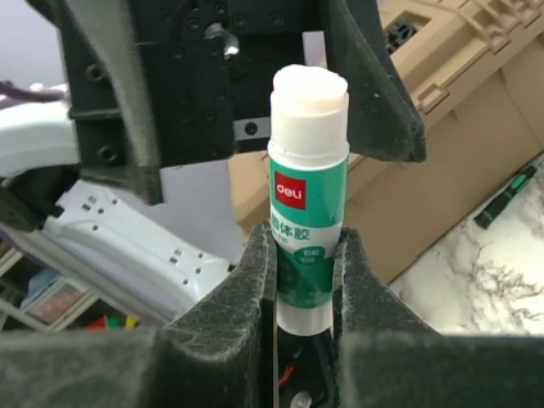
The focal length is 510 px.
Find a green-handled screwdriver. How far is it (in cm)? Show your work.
Position in the image: (513, 193)
Opposite edges: (477, 225), (535, 167)
Span in pixels = √((535 − 477)² + (225 − 167)²) = 82 px
True span ≈ 9.9 cm
Depth = focal length × true span ÷ span in pixels = 510 × 9.9 ÷ 82 = 61.6 cm
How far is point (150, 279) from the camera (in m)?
0.552
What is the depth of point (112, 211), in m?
0.533
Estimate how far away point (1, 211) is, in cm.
47.8
